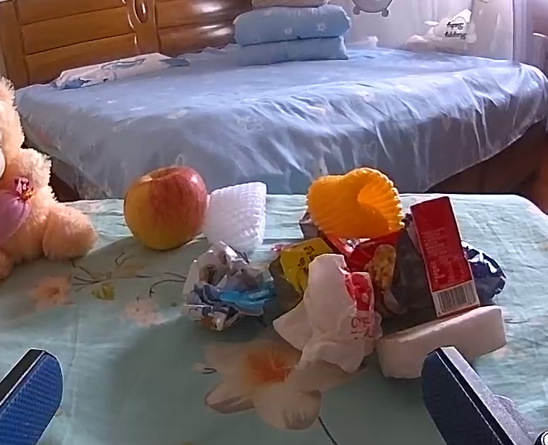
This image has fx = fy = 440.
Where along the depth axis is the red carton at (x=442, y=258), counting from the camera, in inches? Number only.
11.6
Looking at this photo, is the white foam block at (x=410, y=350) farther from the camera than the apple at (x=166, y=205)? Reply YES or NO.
NO
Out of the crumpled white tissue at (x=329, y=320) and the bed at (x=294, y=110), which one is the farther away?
bed
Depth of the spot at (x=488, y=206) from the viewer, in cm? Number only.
48.3
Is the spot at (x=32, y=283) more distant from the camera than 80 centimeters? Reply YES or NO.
NO
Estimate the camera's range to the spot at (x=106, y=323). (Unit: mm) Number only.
343
